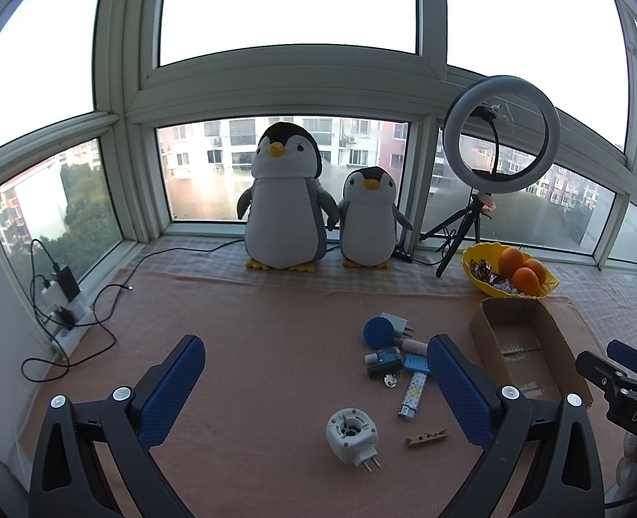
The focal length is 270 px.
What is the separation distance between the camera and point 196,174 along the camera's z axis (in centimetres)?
62.7

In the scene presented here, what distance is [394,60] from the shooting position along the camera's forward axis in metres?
0.392

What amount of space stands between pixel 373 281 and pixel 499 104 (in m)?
0.474

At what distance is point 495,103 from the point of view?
0.380 meters

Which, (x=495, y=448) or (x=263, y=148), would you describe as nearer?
(x=495, y=448)

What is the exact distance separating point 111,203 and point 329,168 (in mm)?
583

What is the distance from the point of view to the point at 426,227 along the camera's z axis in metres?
0.653

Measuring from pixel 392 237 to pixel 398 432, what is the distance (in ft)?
1.261

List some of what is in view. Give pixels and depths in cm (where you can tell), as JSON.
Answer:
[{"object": "wooden clothespin", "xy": [426, 437], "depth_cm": 26.2}, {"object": "patterned lighter", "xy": [413, 393], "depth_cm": 32.0}, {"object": "empty cardboard box", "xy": [550, 339]}, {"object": "blue round disc", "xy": [378, 333], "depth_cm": 39.9}]

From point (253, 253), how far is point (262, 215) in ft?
0.296

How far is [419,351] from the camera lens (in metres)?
0.379

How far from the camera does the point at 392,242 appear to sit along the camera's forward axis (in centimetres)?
55.7

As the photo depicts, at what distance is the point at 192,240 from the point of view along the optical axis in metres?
0.652

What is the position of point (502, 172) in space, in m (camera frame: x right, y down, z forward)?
(0.475, -0.222, 0.539)

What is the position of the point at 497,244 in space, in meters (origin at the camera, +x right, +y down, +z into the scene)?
(0.474, -0.038, 0.587)

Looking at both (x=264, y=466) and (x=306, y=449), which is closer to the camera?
(x=264, y=466)

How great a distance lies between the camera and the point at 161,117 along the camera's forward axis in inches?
18.90

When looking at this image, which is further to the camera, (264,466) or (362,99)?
(362,99)
